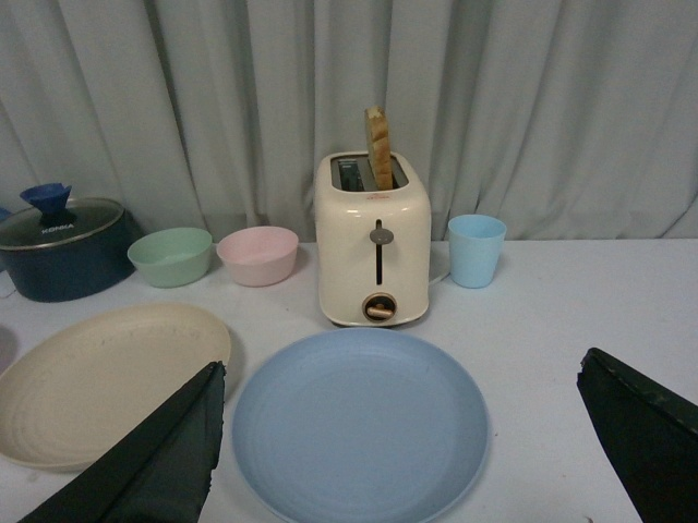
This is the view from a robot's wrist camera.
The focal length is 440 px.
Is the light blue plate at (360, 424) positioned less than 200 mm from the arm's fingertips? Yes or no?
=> no
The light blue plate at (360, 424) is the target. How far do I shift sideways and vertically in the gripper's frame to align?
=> 1 mm to the right / 256 mm down
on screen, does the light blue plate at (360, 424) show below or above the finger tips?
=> below
